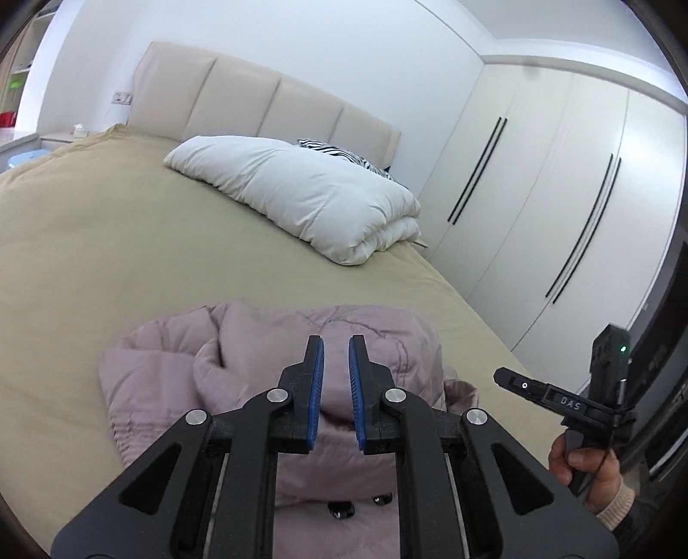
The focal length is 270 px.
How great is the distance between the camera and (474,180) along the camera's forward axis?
1.782 meters

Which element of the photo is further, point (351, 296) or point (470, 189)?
point (470, 189)

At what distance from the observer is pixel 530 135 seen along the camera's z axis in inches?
53.28

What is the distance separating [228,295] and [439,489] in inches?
16.45

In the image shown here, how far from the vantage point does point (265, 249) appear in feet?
1.978

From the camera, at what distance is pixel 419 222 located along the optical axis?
2.208 meters

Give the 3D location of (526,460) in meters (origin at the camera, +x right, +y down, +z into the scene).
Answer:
(0.050, 0.049, 0.044)

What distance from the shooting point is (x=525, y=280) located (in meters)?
1.378

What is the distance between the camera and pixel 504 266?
151.5 centimetres

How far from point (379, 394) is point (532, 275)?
5.732 feet

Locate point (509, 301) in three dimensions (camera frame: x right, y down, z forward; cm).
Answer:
(111.4, 14.8, 144.9)

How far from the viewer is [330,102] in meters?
1.420

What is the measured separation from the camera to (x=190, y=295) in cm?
36.0

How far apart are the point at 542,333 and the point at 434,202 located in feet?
4.491

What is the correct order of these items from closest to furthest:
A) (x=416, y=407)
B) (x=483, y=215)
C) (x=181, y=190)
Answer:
(x=416, y=407)
(x=181, y=190)
(x=483, y=215)

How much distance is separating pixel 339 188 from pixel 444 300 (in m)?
0.477

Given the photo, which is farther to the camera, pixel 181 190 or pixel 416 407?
pixel 181 190

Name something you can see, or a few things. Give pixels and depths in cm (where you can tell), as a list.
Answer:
- mauve padded jacket (258, 344)
- zebra-striped pillow (340, 153)
- padded headboard (241, 95): 119.5 cm
- folded white duvet (301, 194): 68.9 cm
- beige bed sheet (108, 258): 31.6 cm
